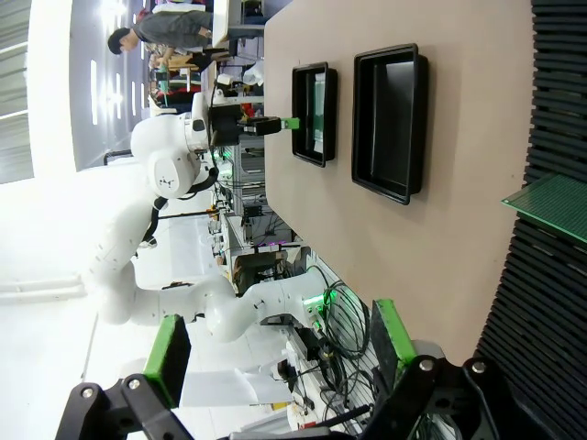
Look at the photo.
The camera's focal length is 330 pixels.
Query: How much extra distance from the camera does point (13, 150) have compared with point (439, 241)? [cm] A rough figure will do.
Result: About 260 cm further away.
Query: Now determine: point (375, 129) or point (446, 59), which is farther from the camera?
Result: Point (375, 129) is the farther one.
Query: i need the depth for point (100, 144)
[cm] A rough figure will do.
Result: About 454 cm.
Query: Measure how far point (446, 59) and point (13, 150) are from each other. [cm] A rough figure will do.
Result: They're about 459 cm apart.
Query: Does the camera see point (198, 233) from a shorter distance than point (449, 89)? Yes or no?
Result: no
